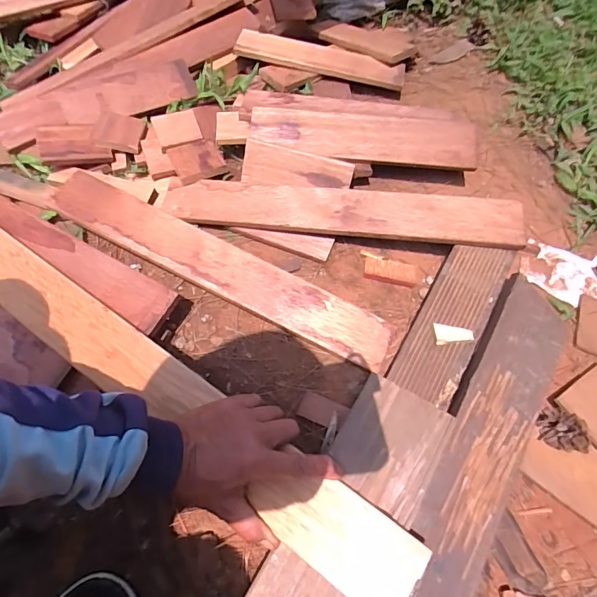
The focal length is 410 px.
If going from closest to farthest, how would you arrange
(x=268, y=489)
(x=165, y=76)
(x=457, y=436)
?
(x=268, y=489), (x=457, y=436), (x=165, y=76)

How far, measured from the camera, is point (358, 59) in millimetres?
693

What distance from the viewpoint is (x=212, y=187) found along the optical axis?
1.795ft

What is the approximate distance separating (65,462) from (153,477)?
0.572 feet

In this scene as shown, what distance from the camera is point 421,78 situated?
2.392 ft

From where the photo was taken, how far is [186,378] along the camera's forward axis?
1.322ft

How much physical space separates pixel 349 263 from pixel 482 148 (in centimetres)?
30.6

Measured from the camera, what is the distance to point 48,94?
0.601 metres

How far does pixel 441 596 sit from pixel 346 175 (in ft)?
1.482

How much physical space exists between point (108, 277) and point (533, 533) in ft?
1.708

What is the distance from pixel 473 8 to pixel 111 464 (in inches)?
39.16

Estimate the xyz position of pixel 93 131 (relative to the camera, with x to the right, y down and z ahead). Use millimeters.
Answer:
(-290, -236, 579)

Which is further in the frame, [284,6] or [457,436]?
[284,6]

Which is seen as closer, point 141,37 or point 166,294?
point 166,294

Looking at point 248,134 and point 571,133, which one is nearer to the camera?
point 248,134

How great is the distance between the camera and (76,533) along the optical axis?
40.1cm

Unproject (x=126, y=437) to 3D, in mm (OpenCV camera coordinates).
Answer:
(-123, 99, 293)

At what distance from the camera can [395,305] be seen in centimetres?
50.7

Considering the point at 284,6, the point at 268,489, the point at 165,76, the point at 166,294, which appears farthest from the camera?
the point at 284,6

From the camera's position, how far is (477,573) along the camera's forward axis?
13.76 inches

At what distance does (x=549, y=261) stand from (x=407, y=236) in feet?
0.683

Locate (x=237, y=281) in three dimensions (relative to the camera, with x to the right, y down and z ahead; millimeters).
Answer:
(-73, -21, 488)

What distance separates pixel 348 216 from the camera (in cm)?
51.4
